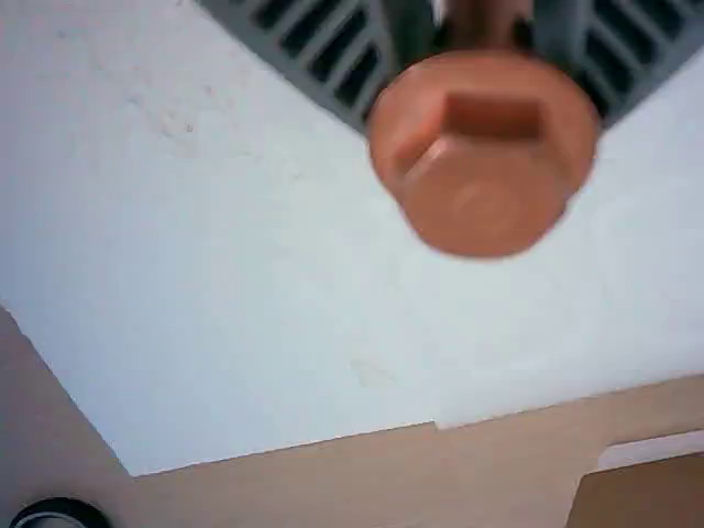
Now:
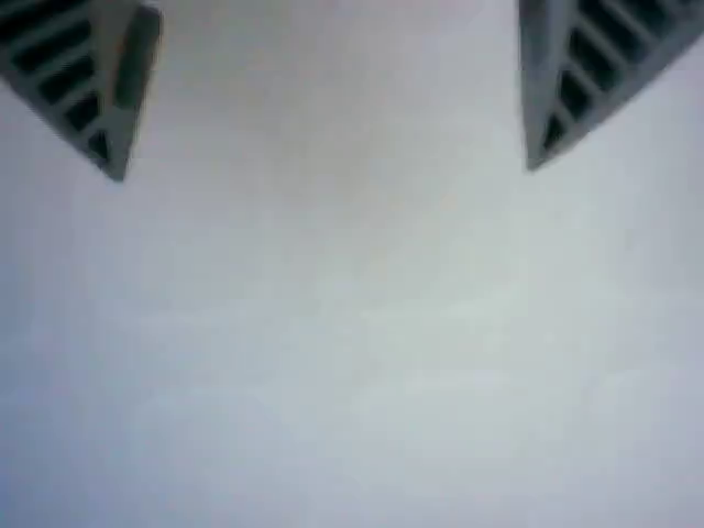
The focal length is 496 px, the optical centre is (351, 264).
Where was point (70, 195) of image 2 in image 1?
out of view
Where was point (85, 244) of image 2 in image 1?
out of view
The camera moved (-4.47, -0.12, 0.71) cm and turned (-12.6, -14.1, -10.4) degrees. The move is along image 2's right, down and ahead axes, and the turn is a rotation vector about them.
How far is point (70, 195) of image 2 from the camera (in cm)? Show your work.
In image 1: out of view, so can't triangulate
Estimated depth ≈ 26.8 cm
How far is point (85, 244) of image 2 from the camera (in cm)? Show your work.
In image 1: out of view, so can't triangulate
Estimated depth ≈ 26.5 cm
